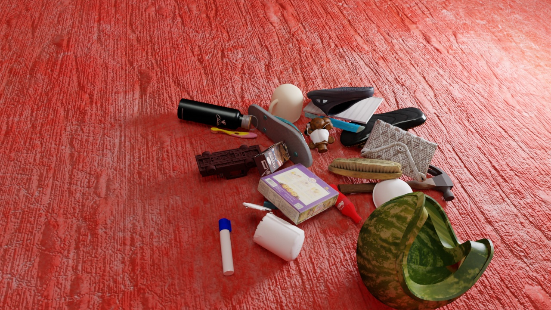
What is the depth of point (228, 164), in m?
1.002
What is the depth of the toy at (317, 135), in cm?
115.0
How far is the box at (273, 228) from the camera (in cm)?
90.1
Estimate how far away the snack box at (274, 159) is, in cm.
102.9
